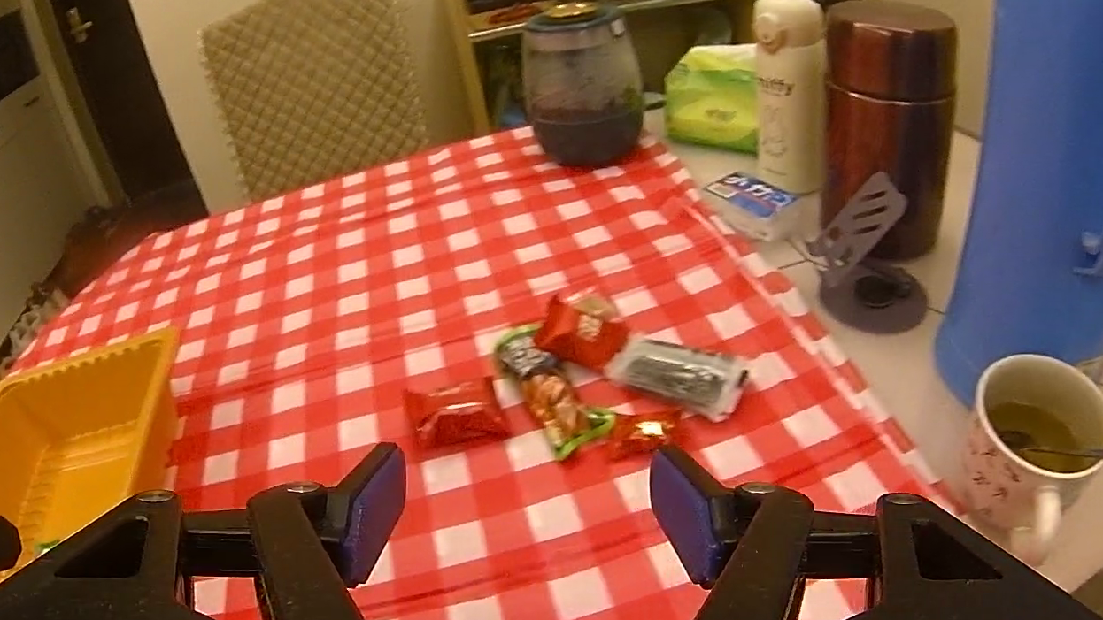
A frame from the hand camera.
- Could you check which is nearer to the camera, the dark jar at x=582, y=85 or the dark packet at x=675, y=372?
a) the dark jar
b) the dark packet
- b
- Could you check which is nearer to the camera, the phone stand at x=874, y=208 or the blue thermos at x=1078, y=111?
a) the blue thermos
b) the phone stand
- a
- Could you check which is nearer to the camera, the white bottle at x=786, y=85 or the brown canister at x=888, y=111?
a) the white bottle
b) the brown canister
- b
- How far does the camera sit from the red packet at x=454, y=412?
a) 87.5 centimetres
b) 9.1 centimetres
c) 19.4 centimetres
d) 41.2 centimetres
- d
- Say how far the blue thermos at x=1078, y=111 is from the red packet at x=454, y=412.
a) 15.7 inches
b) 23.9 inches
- a
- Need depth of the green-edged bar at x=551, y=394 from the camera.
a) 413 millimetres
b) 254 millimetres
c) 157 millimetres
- a
